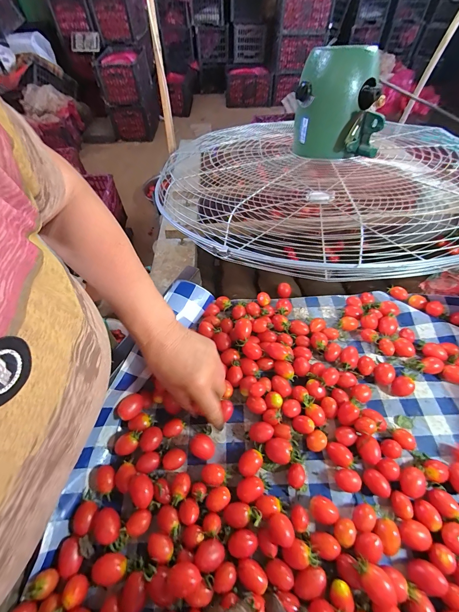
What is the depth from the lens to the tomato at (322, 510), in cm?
31.5
